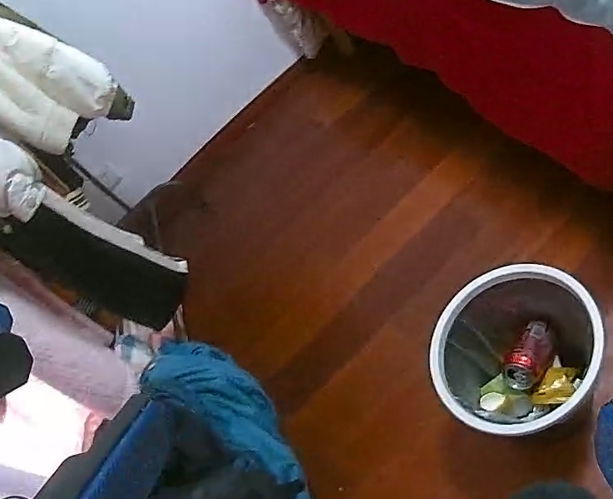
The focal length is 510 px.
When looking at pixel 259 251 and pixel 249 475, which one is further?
pixel 259 251

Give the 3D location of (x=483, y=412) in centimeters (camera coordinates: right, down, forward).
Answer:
(26.6, 25.2, 73.3)

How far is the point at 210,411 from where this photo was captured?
0.978 metres

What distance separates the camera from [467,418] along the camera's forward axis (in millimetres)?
644

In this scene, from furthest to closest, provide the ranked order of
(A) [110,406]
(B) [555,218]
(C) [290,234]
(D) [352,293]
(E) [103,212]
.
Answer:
(E) [103,212] > (C) [290,234] > (D) [352,293] > (B) [555,218] > (A) [110,406]

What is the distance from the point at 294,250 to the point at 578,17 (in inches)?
37.73

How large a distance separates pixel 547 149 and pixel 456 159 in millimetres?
303

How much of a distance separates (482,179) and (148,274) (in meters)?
0.804

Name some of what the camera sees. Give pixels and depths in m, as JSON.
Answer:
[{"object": "red can", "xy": [528, 346], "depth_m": 0.729}]

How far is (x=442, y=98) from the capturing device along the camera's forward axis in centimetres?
143.8

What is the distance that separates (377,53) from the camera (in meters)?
1.761

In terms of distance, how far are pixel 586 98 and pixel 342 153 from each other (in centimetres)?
84.7

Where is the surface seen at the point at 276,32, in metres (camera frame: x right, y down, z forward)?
(-0.135, -0.821, 1.857)

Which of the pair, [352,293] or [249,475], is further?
[352,293]

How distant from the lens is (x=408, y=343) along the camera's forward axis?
1.066 meters

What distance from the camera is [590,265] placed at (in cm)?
92.4

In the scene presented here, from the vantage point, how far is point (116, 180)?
1862 millimetres

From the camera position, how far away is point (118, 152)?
1814mm
